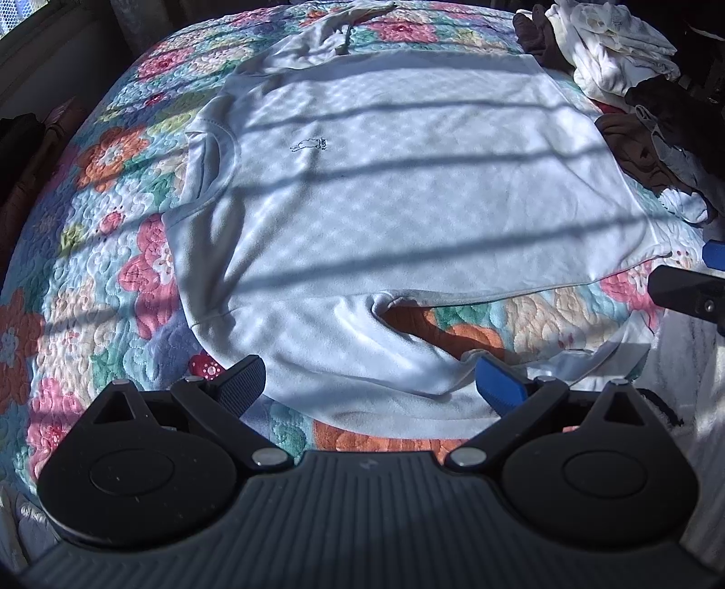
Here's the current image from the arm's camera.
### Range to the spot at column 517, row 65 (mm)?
Along the camera's viewing axis, the spot at column 517, row 65 is 524 millimeters out.

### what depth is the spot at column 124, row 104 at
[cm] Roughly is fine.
The range from the camera to the spot at column 124, row 104 is 51 centimeters.

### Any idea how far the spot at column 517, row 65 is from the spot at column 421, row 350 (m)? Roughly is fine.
The vector from the spot at column 517, row 65 to the spot at column 421, row 350 has a length of 0.61 meters.

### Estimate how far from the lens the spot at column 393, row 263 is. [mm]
The spot at column 393, row 263 appears at a camera distance of 333 millimeters.

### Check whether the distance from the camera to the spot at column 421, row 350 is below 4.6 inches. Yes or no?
No

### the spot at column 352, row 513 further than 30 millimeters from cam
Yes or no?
Yes

